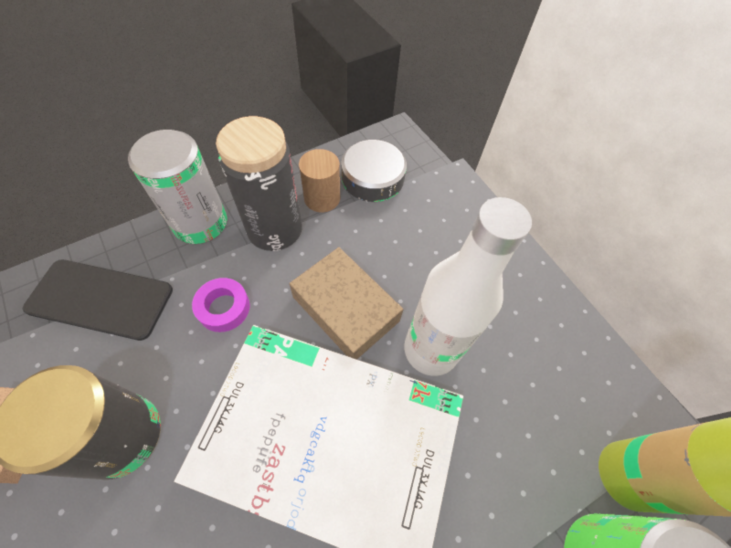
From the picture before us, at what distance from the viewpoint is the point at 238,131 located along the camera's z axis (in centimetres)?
37.3

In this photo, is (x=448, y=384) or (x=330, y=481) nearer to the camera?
(x=330, y=481)

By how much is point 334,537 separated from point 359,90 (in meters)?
1.64

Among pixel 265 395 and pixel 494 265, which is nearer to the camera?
pixel 494 265

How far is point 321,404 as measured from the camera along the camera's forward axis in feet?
1.23

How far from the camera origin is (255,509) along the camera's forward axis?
13.10 inches

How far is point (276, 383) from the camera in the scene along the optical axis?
384 millimetres

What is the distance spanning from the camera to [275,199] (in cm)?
40.3

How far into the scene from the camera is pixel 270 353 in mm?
398

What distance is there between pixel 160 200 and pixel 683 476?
1.658 feet

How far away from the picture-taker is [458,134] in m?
1.93

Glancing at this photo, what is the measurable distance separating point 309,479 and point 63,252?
0.39m

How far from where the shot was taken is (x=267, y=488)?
1.117 feet

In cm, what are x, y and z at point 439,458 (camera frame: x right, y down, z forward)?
(6.7, 16.4, 35.7)

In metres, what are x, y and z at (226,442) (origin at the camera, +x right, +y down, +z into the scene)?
(-0.124, 0.150, 0.357)

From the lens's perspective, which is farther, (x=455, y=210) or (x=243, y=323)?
(x=455, y=210)

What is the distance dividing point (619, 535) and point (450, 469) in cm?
13.4
